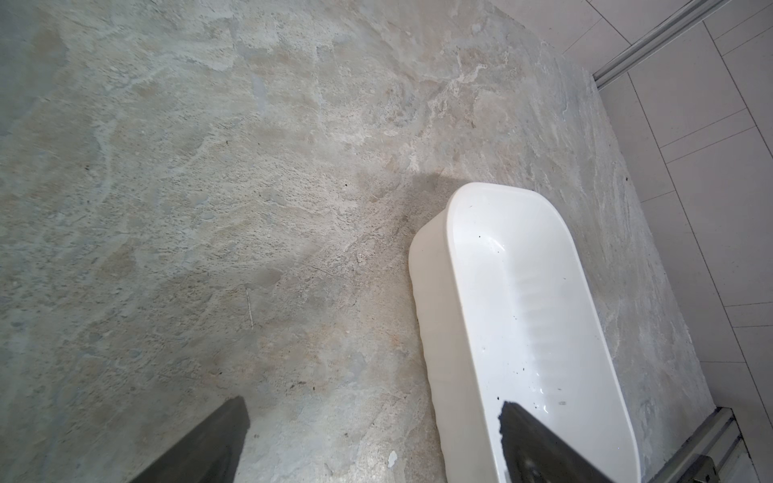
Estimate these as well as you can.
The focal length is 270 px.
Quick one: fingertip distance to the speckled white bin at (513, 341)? 23.4 centimeters
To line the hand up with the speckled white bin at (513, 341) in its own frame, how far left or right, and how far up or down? 13.7 centimeters to the right / 12.2 centimeters down
